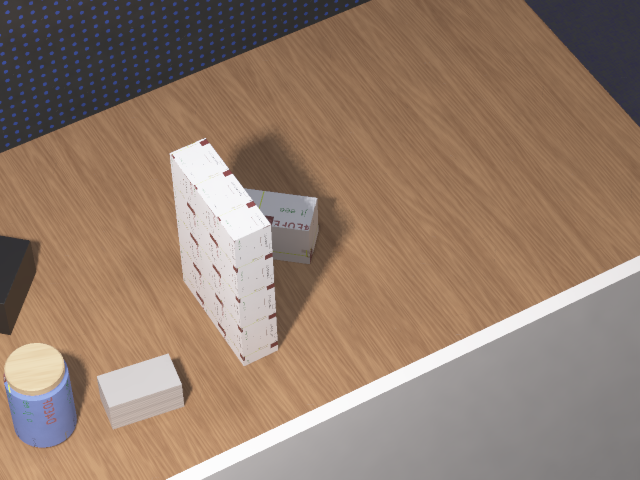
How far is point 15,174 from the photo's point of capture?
3.32 m

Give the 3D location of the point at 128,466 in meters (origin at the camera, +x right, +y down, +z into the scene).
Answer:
(-0.261, 0.309, 2.972)

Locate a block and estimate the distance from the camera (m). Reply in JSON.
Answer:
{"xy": [140, 391], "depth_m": 2.988}

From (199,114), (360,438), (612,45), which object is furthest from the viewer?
(612,45)

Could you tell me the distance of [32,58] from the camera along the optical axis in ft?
11.22

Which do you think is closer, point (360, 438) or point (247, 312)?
point (360, 438)

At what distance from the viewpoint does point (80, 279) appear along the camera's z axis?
10.449ft

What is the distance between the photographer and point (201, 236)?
9.828 feet

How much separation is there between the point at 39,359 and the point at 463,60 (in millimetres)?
921

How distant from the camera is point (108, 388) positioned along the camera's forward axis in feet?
9.82

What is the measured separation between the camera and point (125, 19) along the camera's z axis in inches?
136.45

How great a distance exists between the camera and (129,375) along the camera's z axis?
118.35 inches

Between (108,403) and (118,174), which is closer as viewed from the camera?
(108,403)

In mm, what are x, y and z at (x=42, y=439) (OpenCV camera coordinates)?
(-379, 272, 2973)

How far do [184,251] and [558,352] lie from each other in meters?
0.63

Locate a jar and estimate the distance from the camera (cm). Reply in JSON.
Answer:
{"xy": [39, 395], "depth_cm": 290.4}

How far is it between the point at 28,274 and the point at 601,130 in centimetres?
90.5

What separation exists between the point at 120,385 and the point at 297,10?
91.8cm

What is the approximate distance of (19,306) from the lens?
10.300 feet
